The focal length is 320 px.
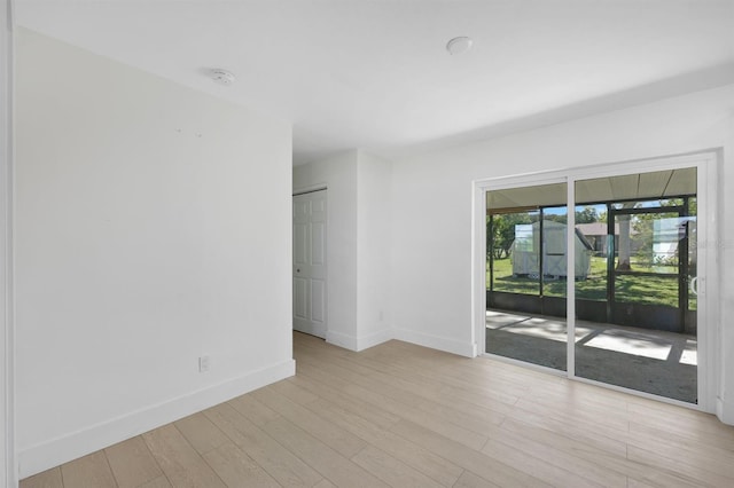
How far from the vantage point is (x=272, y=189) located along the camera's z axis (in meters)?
2.98

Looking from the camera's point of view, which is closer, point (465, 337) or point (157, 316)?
point (157, 316)

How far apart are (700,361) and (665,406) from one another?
442 mm

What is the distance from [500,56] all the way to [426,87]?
0.56m

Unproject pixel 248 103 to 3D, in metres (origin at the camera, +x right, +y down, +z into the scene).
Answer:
(-1.00, -1.19, 2.69)

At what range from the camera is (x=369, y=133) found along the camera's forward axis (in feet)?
11.0

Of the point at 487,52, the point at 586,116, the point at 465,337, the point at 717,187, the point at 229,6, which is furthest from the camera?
the point at 465,337

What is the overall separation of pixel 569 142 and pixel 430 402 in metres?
2.68

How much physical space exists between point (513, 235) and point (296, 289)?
3.08 meters

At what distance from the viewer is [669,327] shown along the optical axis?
2730 mm

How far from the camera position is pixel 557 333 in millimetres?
3896

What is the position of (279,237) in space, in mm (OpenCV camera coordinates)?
(-835, -60, 3039)

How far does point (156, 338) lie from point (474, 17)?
2816 mm

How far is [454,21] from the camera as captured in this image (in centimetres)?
170

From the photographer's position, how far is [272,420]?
233 cm

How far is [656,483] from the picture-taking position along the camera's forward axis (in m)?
1.73

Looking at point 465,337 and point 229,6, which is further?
point 465,337

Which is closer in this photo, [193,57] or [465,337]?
[193,57]

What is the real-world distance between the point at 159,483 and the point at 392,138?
132 inches

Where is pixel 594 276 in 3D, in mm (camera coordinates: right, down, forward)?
(2162, 310, 3031)

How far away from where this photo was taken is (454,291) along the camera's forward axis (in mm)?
3791

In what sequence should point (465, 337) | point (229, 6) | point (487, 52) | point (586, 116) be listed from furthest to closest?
point (465, 337) → point (586, 116) → point (487, 52) → point (229, 6)

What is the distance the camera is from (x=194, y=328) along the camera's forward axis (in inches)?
96.0
